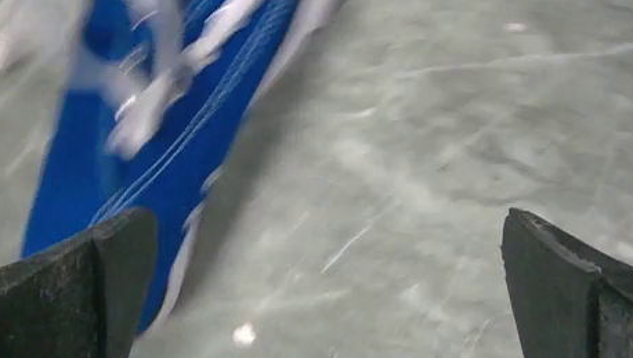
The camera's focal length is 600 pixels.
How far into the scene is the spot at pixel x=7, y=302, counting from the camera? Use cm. 9.2 centimetres.
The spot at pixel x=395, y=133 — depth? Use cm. 25.1 centimetres.
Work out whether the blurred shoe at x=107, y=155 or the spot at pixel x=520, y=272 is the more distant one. The blurred shoe at x=107, y=155.
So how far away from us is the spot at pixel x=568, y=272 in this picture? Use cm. 10.2 centimetres.
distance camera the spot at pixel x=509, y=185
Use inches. 9.6 inches.
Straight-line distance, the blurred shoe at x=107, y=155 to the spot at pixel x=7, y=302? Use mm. 151 millimetres.
